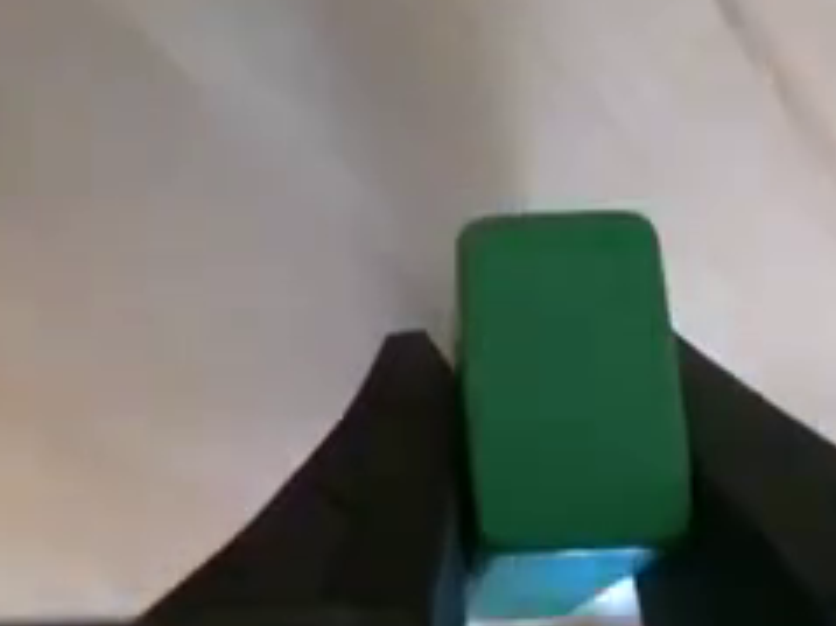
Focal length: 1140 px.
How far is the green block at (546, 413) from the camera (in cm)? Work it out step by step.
Physical size ≈ 1.5 cm
Edges: (467, 419), (679, 404)
Size in pixels = √((679 - 467)² + (419 - 404)²) = 213 px
Distance from the camera = focal length · physical size / size in pixels = 1140 · 1.5 / 213 = 8.0 cm
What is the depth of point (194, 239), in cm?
12.0
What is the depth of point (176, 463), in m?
0.15
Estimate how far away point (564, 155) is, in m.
0.12
